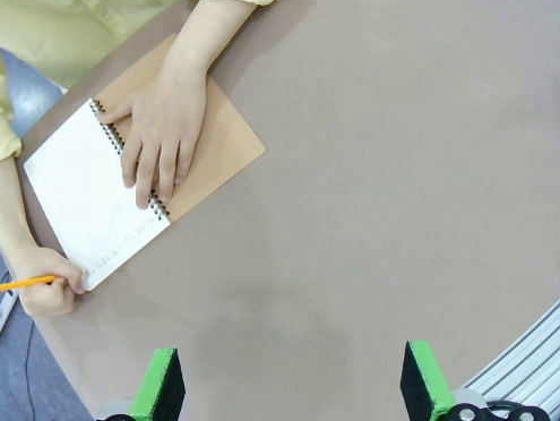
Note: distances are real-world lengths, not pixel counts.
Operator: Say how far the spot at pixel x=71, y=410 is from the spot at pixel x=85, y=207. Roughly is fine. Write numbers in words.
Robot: one thousand three hundred thirty millimetres
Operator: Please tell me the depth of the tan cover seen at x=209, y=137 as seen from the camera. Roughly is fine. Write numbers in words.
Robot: four hundred sixty-four millimetres
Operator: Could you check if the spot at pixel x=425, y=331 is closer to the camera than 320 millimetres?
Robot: no
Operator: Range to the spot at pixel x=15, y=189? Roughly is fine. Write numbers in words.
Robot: four hundred seventy-two millimetres
